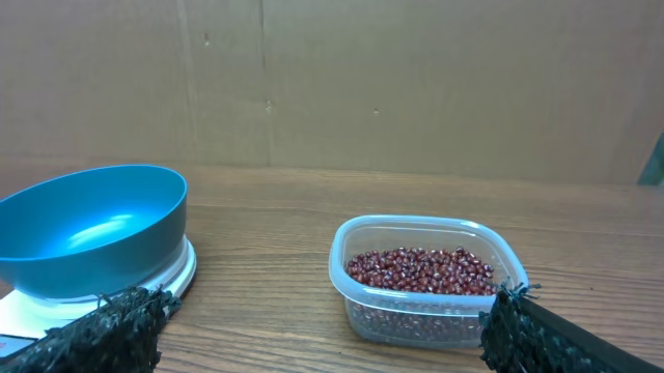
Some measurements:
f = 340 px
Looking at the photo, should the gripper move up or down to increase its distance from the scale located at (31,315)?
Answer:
up
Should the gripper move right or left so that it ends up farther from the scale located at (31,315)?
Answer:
right
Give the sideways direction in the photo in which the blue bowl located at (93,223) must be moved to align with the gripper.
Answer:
right
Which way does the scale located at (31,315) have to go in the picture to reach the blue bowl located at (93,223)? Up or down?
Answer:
up
